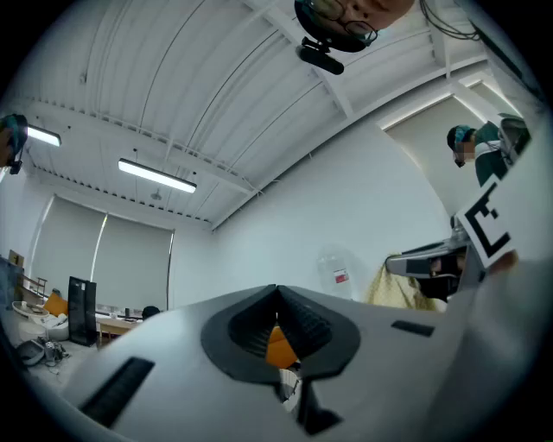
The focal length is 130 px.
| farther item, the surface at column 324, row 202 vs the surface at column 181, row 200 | the surface at column 181, row 200 |
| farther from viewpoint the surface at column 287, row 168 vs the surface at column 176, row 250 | the surface at column 176, row 250 |
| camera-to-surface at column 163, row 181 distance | 1.6m |
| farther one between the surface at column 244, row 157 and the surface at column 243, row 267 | the surface at column 243, row 267 |
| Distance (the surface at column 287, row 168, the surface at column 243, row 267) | 2.0m |
